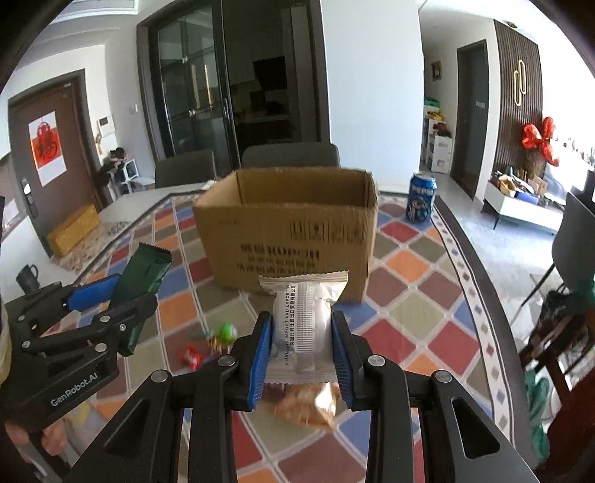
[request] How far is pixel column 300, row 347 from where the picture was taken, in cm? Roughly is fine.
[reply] I'd say 10 cm.
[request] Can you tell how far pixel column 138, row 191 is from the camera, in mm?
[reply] Roughly 1700 mm from the viewpoint.
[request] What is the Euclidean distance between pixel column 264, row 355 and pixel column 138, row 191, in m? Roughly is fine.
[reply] Approximately 2.31 m.
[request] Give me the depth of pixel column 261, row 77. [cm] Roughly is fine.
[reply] Around 274 cm.
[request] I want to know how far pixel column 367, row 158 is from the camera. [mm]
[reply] It's 1358 mm away.
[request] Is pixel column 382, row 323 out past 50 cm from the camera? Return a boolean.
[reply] False
